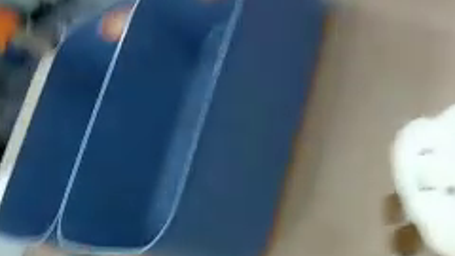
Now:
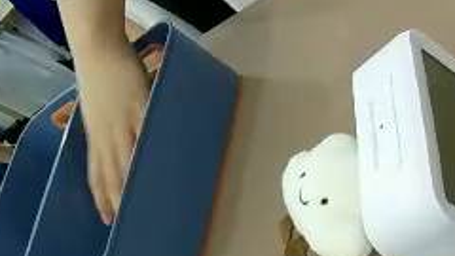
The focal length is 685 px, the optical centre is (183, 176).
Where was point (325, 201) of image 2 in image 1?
[452, 191]
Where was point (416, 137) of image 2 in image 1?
out of view
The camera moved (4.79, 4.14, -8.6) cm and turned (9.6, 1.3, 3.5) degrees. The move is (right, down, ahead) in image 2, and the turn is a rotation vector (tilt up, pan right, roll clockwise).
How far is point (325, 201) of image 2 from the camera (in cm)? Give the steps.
Same point in image 1: (452, 191)
Lens distortion: too large to triangulate
Depth ≈ 43.5 cm
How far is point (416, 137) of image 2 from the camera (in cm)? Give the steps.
Same point in image 1: out of view, so can't triangulate
Depth ≈ 34.4 cm
